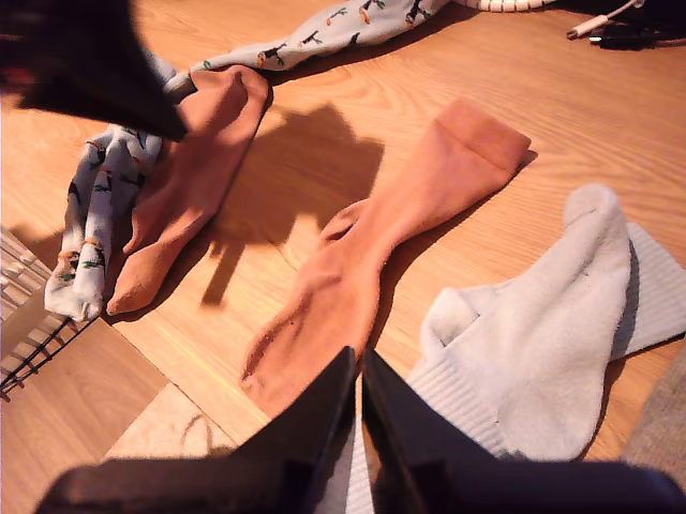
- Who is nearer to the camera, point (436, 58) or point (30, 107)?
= point (30, 107)
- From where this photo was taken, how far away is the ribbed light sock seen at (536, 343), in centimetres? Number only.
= 25.8
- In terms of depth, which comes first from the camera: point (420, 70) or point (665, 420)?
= point (665, 420)
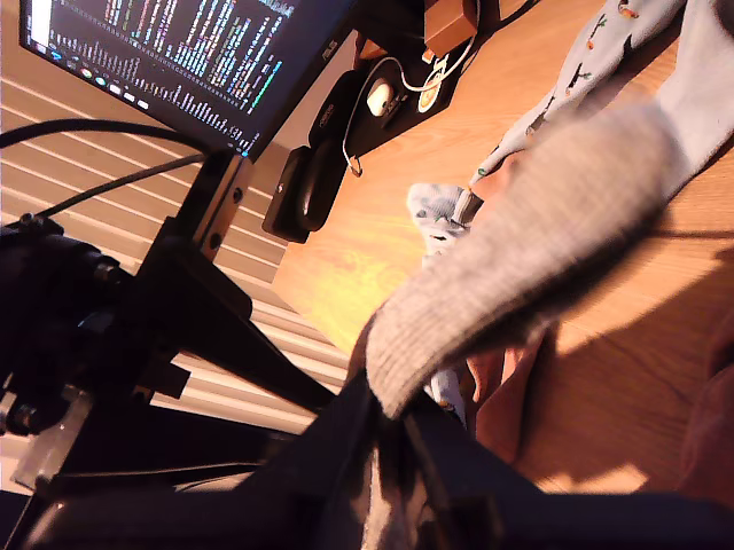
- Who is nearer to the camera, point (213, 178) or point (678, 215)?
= point (213, 178)
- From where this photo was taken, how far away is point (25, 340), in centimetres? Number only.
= 15.5
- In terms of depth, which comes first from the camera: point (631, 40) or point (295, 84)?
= point (631, 40)
